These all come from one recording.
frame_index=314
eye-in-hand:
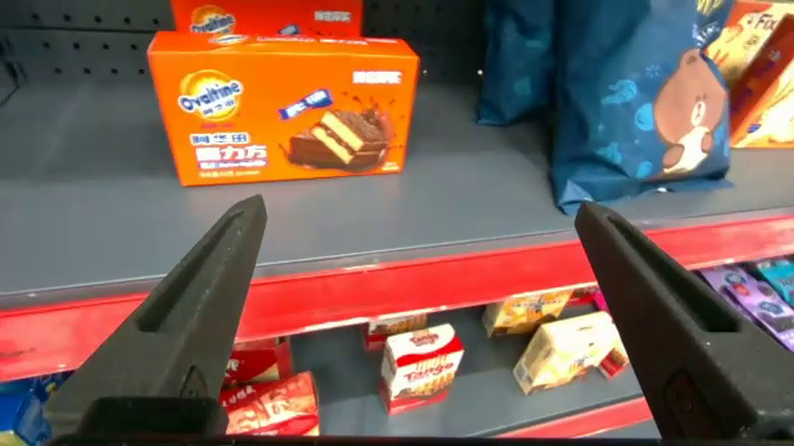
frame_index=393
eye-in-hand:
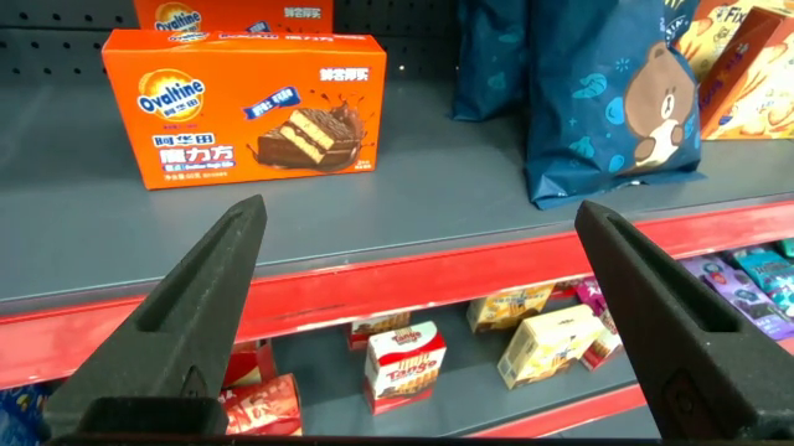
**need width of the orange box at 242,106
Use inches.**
Close to 4.2 inches.

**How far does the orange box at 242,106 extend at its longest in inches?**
That's around 6.9 inches.

